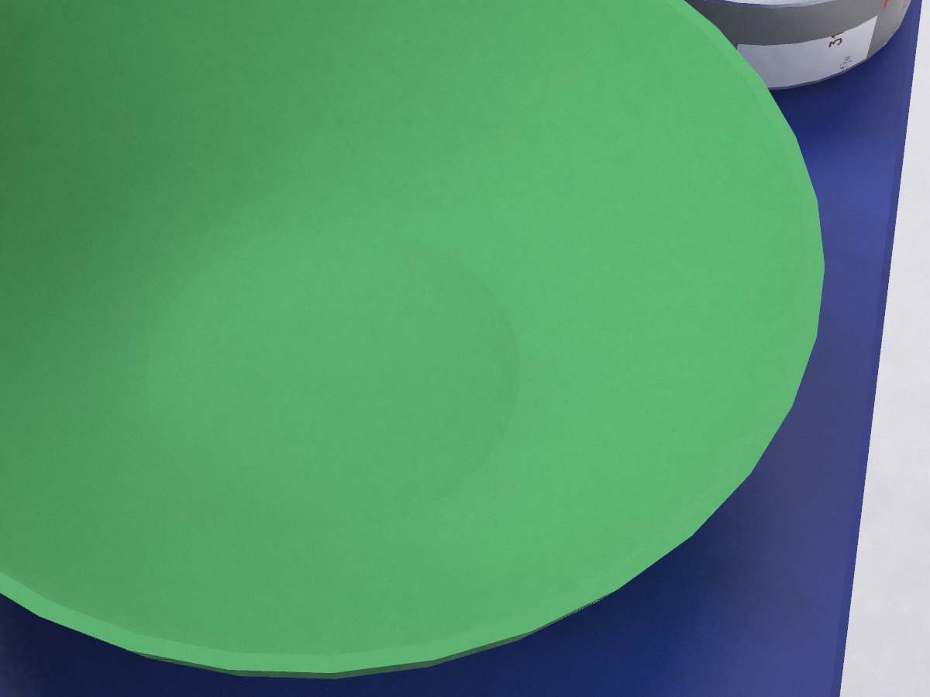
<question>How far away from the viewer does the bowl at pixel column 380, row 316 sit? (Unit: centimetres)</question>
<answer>It's 39.0 centimeters away.</answer>
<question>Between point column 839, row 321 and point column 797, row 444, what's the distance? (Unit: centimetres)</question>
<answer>3.3 centimeters or so.</answer>
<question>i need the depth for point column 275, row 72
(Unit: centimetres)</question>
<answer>The camera is 40.9 centimeters from point column 275, row 72.</answer>
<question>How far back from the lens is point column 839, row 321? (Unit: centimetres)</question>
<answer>Looks like 39.6 centimeters.</answer>
